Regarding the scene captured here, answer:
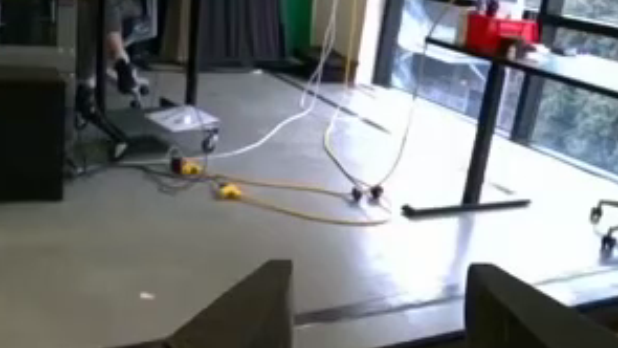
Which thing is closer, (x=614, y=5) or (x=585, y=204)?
(x=585, y=204)

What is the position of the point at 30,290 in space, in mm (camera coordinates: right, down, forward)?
(-844, 352, 2055)

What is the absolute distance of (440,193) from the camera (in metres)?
3.314

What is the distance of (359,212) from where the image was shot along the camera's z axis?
117.29 inches

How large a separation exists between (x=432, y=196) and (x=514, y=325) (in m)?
3.237

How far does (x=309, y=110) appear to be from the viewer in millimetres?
4537

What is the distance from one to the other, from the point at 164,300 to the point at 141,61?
2079 millimetres

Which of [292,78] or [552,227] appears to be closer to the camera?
[552,227]

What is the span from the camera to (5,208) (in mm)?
2571

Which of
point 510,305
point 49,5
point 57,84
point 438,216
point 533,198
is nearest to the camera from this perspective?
point 510,305

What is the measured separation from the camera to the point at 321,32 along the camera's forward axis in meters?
5.434

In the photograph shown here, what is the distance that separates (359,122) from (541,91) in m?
1.148

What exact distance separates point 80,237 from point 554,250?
190.5cm

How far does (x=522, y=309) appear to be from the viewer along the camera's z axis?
86mm

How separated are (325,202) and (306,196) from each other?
102 mm

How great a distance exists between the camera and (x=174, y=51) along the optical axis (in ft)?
13.435

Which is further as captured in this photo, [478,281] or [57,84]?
[57,84]

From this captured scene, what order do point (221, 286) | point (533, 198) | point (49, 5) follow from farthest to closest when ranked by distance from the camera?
point (533, 198) > point (49, 5) > point (221, 286)

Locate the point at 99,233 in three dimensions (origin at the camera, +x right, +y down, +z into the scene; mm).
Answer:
(-760, 217, 2464)

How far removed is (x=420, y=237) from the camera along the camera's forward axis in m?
2.821

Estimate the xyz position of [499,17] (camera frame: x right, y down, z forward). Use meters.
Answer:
(0.749, -0.614, 2.658)

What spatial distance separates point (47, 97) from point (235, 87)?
7.885ft

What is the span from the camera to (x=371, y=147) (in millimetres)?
3911
